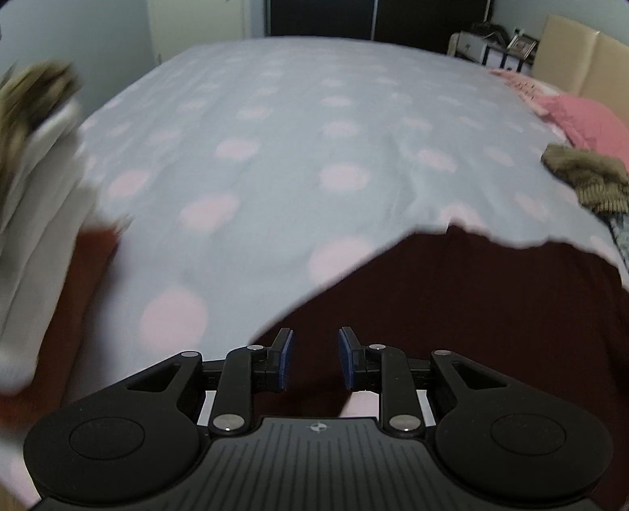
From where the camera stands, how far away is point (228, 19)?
1690 millimetres

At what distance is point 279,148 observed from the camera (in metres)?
0.452

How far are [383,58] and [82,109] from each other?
1.723 meters

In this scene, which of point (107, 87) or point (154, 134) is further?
point (107, 87)

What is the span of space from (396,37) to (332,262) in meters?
2.335

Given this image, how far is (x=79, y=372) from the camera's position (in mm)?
215

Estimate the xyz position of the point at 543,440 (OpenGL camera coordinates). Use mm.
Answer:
(50, -40, -42)

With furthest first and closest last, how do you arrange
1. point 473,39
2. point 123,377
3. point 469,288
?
point 473,39 > point 469,288 > point 123,377

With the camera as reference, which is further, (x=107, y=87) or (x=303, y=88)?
(x=107, y=87)

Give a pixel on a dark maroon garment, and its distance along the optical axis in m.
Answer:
(477, 300), 0.274 m

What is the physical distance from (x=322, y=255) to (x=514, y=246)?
26.3cm

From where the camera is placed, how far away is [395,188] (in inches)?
15.72

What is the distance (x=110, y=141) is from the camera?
19.61 inches

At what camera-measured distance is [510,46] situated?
1260 millimetres

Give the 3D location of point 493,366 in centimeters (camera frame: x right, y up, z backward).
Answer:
(16.5, -10.2, -22.8)

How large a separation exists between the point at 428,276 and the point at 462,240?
0.077 m

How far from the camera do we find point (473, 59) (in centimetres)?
137.6

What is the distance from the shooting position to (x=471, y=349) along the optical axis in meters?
0.238
